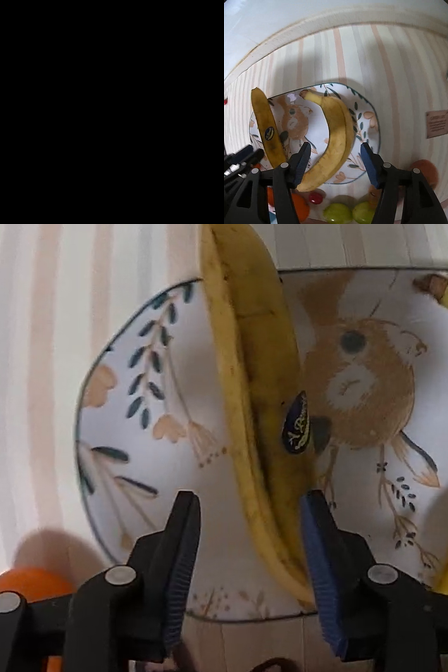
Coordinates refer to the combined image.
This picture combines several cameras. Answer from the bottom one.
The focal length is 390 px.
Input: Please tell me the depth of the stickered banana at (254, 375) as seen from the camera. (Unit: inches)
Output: It's about 5.3 in away.
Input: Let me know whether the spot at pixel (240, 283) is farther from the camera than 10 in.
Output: no
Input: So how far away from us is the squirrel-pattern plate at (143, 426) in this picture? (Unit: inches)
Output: The depth is 7.0 in.
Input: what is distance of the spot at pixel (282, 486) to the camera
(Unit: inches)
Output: I'd say 5.6 in.
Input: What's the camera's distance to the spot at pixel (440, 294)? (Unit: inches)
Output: Somewhere near 5.8 in.
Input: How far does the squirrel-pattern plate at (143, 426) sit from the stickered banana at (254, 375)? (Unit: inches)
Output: Looks like 2.6 in.
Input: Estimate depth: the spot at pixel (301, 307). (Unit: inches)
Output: 6.5 in or so.
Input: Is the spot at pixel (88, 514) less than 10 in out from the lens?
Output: yes
